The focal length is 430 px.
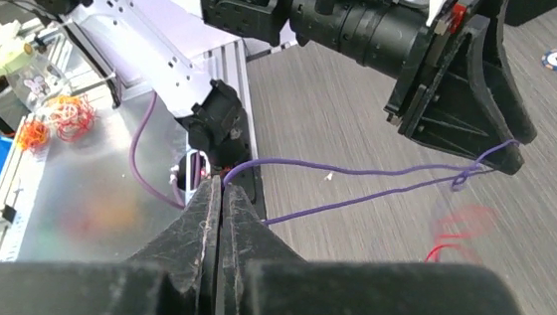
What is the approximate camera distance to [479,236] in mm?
518

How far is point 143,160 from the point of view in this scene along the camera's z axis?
772mm

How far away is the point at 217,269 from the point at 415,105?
274 millimetres

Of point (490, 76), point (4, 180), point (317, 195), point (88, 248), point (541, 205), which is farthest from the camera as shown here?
point (4, 180)

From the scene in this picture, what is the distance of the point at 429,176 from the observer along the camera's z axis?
582 millimetres

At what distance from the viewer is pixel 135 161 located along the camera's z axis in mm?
775

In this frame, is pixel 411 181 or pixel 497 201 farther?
pixel 411 181

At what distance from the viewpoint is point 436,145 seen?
35.0cm

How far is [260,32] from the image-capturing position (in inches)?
14.23

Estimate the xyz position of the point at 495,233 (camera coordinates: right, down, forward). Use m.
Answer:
(0.242, 0.084, 0.515)

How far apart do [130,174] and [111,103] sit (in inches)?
9.35

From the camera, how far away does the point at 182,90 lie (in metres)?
0.55

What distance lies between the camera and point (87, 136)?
0.87 meters

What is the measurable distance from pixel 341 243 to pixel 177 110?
0.909 feet

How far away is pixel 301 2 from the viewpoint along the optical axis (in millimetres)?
342

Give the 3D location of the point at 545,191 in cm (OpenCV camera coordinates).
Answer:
(30.3, 3.8, 52.7)

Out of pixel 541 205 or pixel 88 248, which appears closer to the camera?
pixel 541 205

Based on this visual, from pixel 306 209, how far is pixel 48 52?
990 millimetres

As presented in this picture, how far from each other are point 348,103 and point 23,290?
2.259 ft

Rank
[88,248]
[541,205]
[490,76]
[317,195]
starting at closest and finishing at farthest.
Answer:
[490,76]
[541,205]
[317,195]
[88,248]

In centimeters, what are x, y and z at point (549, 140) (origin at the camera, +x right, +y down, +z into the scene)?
(32.9, -2.2, 56.3)

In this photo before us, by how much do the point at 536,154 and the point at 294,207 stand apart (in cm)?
30.4

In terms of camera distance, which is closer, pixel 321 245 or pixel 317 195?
pixel 321 245
